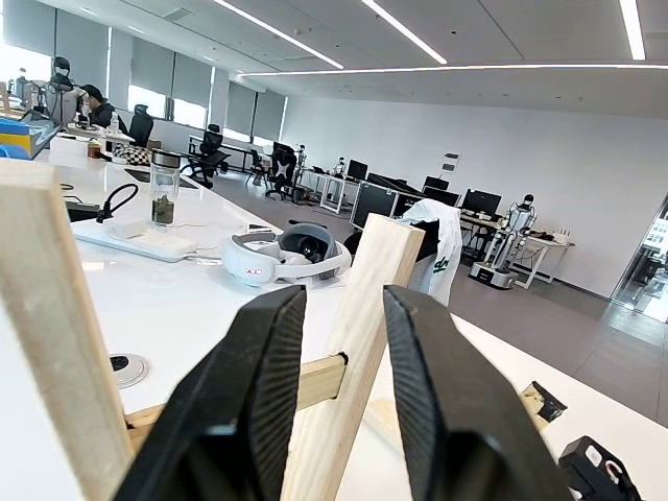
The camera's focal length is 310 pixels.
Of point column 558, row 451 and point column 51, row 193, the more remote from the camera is point column 558, row 451.
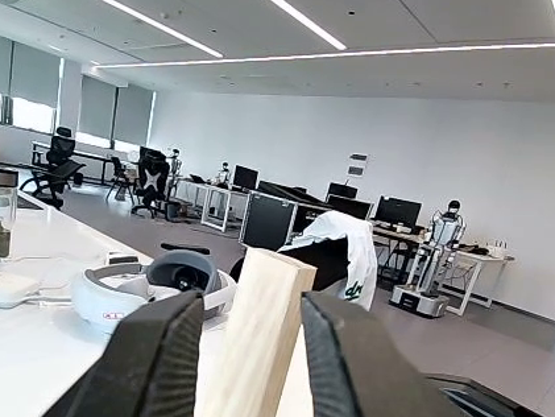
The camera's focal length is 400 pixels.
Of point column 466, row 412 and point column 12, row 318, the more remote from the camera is point column 12, row 318.
